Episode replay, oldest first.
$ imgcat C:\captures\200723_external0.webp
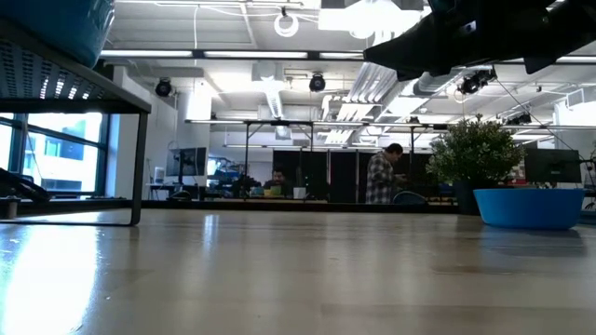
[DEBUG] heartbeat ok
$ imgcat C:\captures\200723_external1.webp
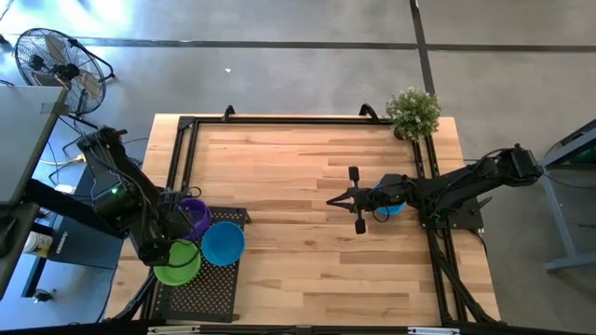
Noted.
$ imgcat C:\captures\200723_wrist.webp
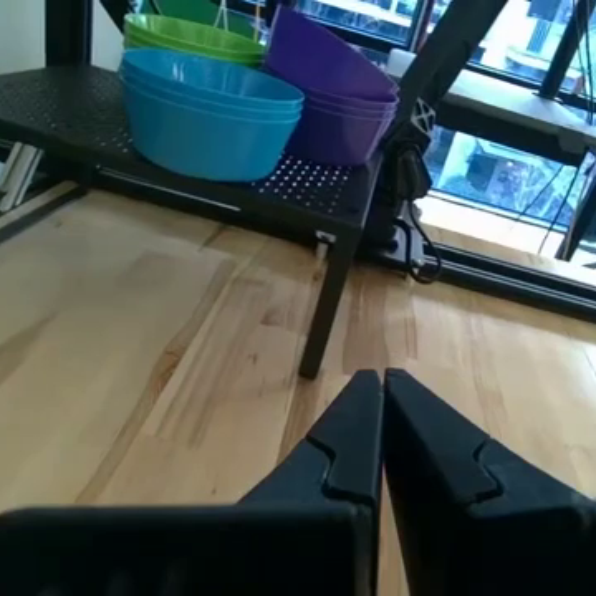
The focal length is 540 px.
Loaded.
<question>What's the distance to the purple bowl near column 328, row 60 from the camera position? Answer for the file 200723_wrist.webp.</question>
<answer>41.3 cm</answer>
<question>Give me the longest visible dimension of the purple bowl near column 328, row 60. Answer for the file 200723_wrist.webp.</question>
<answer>9.9 cm</answer>
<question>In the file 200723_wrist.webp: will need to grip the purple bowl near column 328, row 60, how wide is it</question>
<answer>4.1 cm</answer>
